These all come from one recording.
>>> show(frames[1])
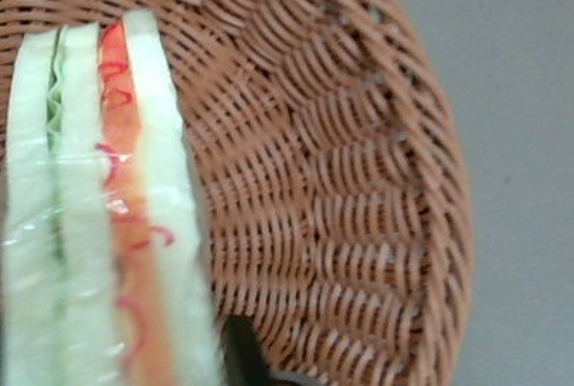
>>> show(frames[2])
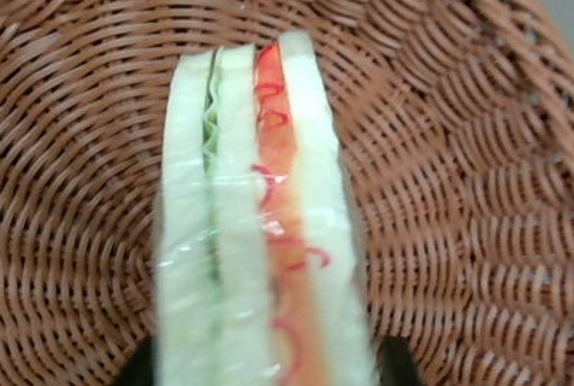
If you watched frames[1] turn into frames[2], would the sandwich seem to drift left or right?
right
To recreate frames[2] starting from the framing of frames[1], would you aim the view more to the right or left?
left
